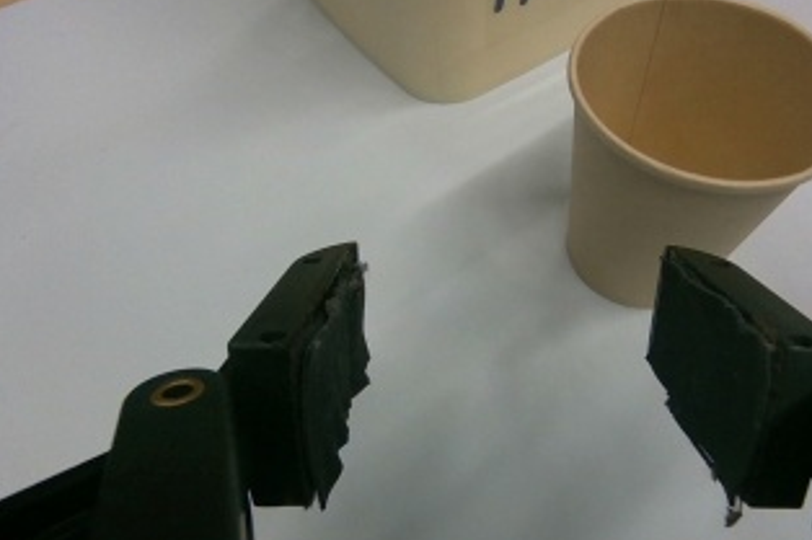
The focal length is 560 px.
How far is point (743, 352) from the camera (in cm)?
7.7
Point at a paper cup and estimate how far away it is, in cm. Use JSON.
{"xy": [715, 91], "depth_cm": 18.1}
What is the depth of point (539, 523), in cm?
16.7
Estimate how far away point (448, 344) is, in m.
0.198
